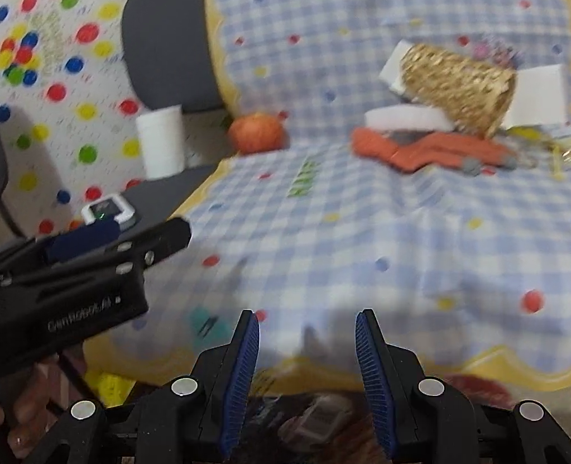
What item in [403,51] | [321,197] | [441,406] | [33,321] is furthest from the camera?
[403,51]

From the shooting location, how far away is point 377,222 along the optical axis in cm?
24.1

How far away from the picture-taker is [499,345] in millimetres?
200

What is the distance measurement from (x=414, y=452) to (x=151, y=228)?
150 millimetres

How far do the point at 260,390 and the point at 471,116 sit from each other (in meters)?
0.351

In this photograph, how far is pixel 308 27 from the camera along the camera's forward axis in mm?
420

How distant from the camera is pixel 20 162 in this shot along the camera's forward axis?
2.149 ft

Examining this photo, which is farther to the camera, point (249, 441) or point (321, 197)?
point (321, 197)

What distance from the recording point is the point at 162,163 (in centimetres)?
50.6

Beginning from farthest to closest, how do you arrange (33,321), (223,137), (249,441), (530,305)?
(223,137), (249,441), (530,305), (33,321)

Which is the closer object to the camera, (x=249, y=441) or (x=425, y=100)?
(x=249, y=441)

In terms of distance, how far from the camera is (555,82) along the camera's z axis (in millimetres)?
289

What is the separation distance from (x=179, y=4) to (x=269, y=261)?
468 mm

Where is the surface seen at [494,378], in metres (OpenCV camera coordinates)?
(0.153, 0.109, 0.203)

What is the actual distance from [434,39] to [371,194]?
12.10 inches

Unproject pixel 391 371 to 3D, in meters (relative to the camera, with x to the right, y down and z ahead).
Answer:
(0.028, 0.037, 0.082)

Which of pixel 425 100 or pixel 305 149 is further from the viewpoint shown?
pixel 305 149

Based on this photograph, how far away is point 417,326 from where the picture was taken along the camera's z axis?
21.7 cm

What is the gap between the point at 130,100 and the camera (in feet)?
2.084

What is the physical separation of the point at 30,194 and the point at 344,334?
86.8 cm

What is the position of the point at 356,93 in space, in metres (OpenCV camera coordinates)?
(0.099, -0.199, 0.458)

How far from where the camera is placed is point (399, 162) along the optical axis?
341mm

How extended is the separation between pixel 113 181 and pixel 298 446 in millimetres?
711
